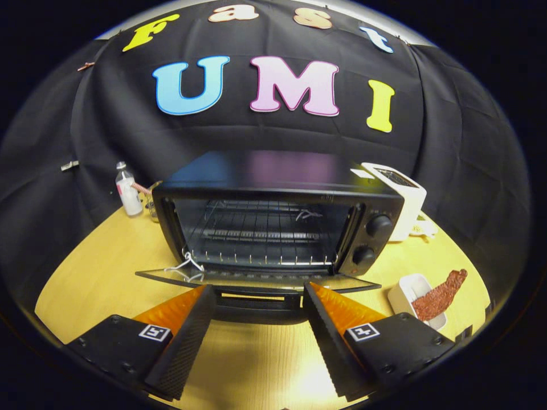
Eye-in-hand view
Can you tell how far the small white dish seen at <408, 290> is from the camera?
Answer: about 20.7 cm
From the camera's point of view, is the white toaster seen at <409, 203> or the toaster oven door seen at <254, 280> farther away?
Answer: the white toaster
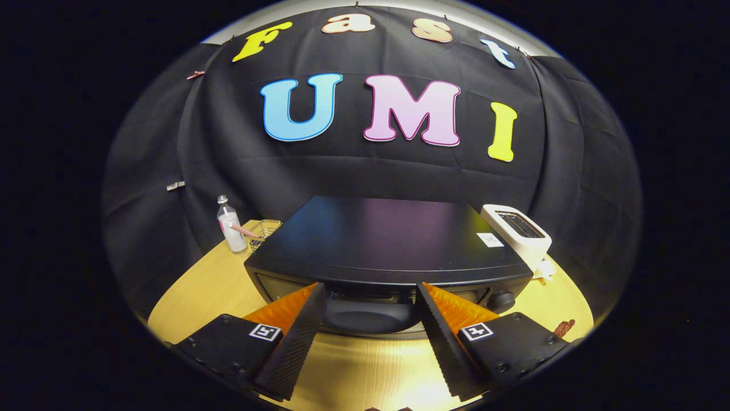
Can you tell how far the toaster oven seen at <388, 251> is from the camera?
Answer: about 19.4 cm
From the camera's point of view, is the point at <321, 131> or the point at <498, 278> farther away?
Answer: the point at <321, 131>
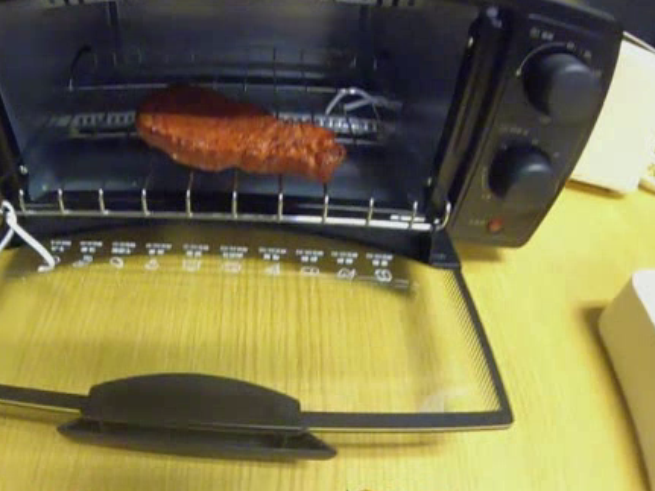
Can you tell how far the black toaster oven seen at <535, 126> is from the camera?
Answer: about 23.4 cm
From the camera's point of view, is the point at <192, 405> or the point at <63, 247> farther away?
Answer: the point at <63, 247>
